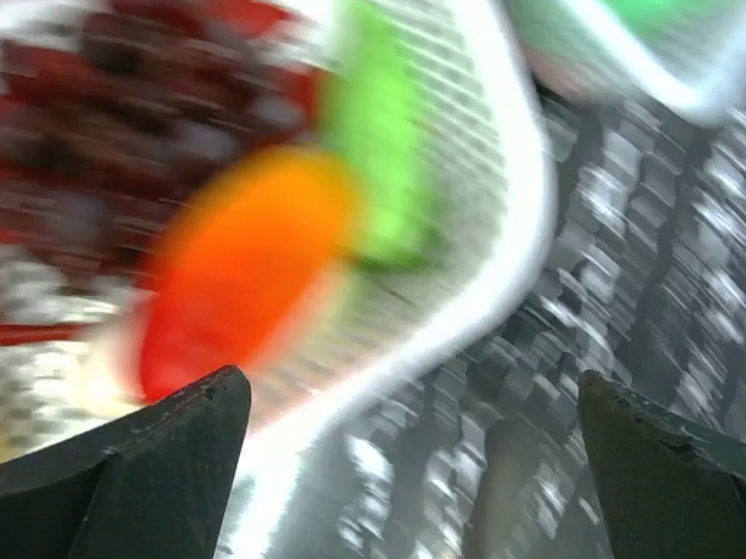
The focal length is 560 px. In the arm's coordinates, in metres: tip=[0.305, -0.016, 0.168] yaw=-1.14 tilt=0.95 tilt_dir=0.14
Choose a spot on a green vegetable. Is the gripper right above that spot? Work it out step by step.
Green vegetable: at (378, 144)
Spot straight below the gripper: (335, 357)
Error right in the picture ≈ 0.016 m
Error up in the picture ≈ 0.090 m
Picture right, in the arm's axes = (cos(yaw), sin(yaw)) = (cos(-1.14), sin(-1.14)) = (0.418, -0.909)
Picture up, in the arm's axes = (-sin(yaw), cos(yaw)) = (0.909, 0.418)
Move = error right × picture right + error up × picture up = 0.016 × (0.418, -0.909) + 0.090 × (0.909, 0.418) = (0.088, 0.023) m
Target = tip + move = (0.305, -0.016) + (0.088, 0.023) = (0.393, 0.007) m
Length of the move = √(0.088² + 0.023²) = 0.091 m
Lined up (within 0.02 m)? 0.091 ≥ 0.02, so no
